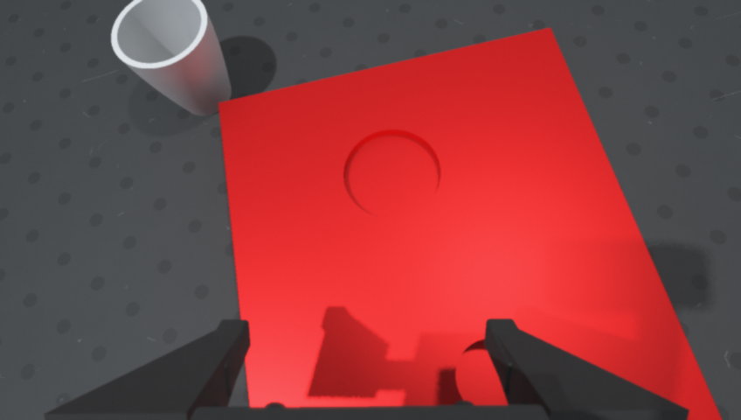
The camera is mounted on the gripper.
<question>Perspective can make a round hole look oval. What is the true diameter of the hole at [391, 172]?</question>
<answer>45 mm.</answer>
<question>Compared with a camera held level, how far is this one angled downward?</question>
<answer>69°.</answer>
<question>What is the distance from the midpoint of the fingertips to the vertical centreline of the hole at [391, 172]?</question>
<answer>76 mm.</answer>
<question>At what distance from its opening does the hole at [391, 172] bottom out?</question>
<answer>5 mm.</answer>
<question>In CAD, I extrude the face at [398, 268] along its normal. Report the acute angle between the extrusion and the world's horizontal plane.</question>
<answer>90°.</answer>
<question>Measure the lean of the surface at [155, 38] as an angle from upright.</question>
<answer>8°.</answer>
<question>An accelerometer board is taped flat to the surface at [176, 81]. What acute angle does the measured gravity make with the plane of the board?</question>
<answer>7°.</answer>
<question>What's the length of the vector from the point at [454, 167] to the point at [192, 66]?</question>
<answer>131 mm.</answer>
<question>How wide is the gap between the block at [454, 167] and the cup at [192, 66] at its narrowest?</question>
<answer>11 mm.</answer>
